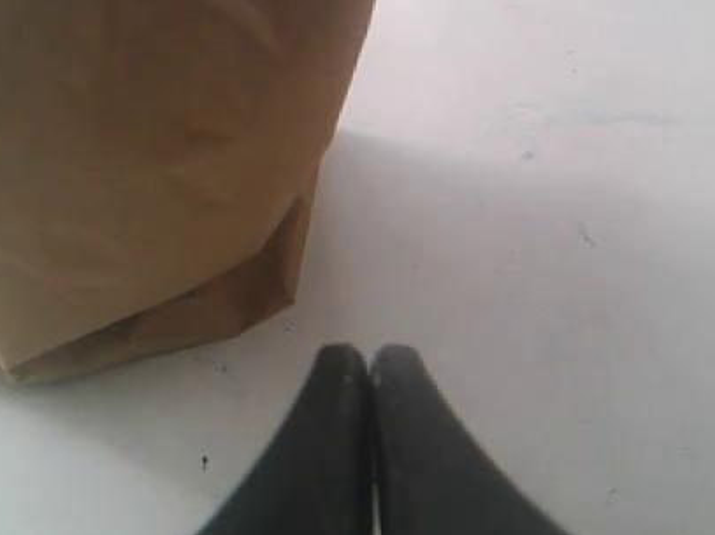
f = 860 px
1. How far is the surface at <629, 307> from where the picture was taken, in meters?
Its depth is about 0.367 m.
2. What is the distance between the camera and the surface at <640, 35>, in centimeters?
It's roughly 54.6 cm from the lens.
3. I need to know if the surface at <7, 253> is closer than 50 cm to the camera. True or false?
true
